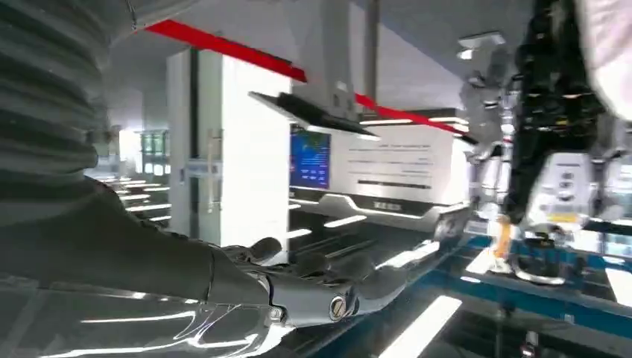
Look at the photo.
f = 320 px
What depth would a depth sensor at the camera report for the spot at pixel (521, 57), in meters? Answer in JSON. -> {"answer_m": 1.56}
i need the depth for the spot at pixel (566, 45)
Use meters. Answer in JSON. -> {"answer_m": 1.52}
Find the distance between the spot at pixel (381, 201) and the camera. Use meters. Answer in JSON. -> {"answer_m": 7.41}
